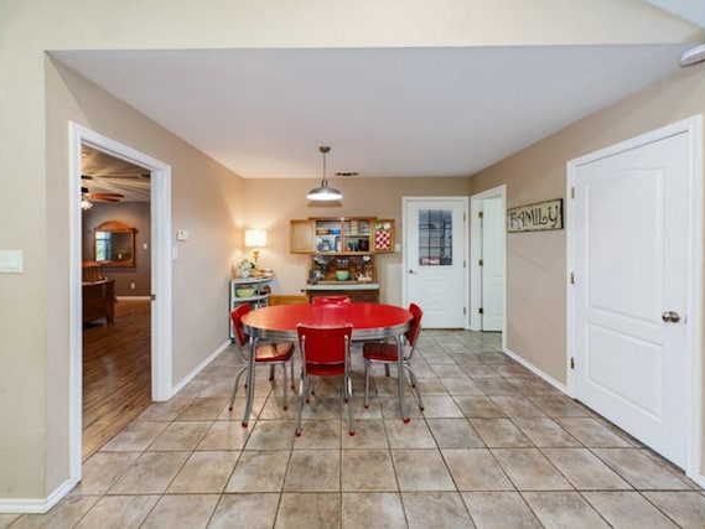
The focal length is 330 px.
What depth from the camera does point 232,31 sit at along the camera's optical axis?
178 cm

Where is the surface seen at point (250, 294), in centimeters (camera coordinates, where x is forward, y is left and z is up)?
(455, 136, -40)

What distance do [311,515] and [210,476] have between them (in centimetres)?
68

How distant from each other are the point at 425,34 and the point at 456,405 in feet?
8.54

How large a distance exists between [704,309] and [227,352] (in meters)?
4.32

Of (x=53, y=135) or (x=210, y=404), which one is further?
(x=210, y=404)

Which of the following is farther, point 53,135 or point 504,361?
point 504,361

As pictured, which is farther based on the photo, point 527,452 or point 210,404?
point 210,404

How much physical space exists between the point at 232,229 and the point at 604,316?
423cm

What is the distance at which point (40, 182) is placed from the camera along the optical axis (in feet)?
5.70

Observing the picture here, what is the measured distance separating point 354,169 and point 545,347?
3.04m

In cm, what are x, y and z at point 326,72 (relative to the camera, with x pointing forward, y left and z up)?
(198, 15, 114)

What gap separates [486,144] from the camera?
3358mm

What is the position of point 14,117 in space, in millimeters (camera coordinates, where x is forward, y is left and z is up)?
(1739, 1698, 743)

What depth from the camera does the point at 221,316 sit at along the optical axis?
423 cm

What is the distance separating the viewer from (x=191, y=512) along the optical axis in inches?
65.9

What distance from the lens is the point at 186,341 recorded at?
3294 millimetres

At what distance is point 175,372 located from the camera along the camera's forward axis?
10.1 ft

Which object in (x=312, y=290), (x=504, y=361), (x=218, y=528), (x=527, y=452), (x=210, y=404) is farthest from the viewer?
(x=312, y=290)

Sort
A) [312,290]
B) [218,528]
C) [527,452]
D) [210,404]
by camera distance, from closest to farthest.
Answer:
1. [218,528]
2. [527,452]
3. [210,404]
4. [312,290]

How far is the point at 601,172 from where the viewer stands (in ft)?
8.01

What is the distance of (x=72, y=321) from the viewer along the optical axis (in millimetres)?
1923

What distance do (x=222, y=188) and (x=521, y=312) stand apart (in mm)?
3858
